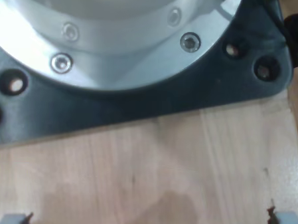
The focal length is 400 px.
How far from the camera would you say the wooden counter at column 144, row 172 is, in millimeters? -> 180
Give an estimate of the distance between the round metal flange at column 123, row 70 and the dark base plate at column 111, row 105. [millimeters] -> 18
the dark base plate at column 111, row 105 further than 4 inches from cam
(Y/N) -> Y.
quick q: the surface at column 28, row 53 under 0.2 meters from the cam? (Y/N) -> Y.
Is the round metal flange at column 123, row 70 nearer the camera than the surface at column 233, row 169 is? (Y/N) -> Y.
